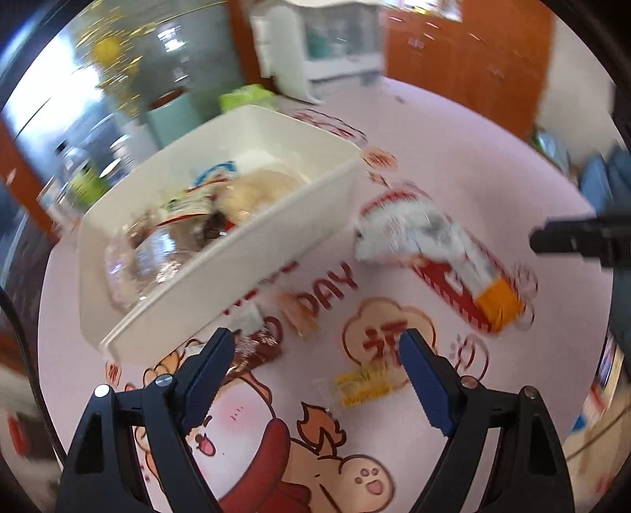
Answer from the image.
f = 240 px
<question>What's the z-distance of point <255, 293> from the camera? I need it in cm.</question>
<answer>24</answer>
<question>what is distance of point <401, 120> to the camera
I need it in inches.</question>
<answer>16</answer>
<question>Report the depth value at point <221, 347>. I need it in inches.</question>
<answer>4</answer>
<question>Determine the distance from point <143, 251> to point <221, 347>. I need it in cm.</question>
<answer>21</answer>
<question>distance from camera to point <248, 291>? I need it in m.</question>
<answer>0.23</answer>
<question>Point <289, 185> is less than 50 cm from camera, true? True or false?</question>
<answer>True.</answer>
